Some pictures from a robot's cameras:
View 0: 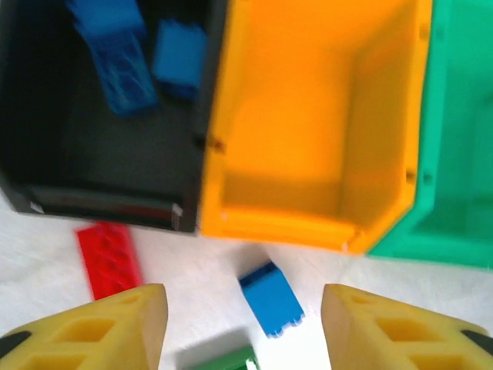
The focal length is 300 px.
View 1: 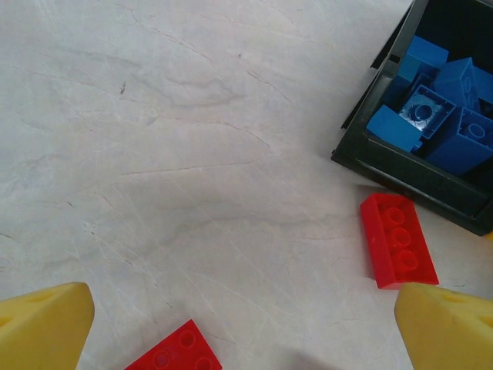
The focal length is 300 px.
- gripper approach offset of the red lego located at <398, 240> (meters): 0.10
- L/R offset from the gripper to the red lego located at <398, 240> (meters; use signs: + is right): 0.11
